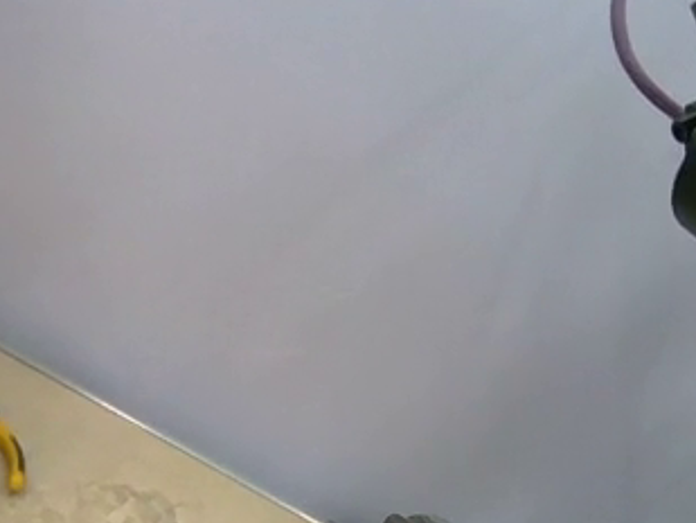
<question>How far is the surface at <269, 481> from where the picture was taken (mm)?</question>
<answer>869 millimetres, roughly.</answer>
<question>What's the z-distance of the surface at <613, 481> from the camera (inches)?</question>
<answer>The surface at <613, 481> sits about 31.1 inches away.</answer>
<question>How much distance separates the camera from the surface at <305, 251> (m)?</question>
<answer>About 0.805 metres from the camera.</answer>
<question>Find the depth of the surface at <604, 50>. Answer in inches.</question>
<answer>Its depth is about 28.1 inches.</answer>
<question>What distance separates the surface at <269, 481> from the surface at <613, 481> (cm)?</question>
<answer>Roughly 28.6 centimetres.</answer>
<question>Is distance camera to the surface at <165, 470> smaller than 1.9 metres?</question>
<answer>yes</answer>
